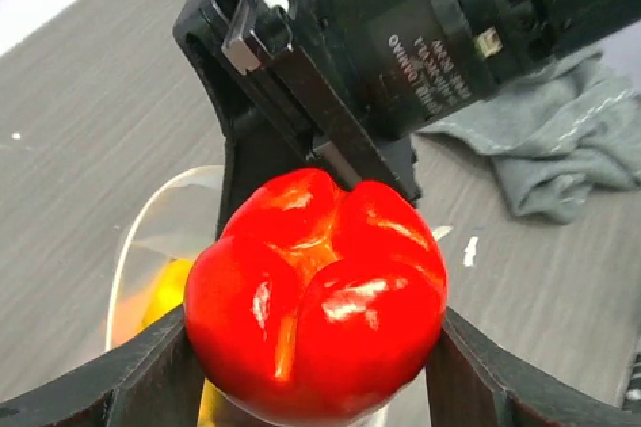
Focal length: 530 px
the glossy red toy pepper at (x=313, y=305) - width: 5.5cm.
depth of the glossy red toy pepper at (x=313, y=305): 10.7cm.
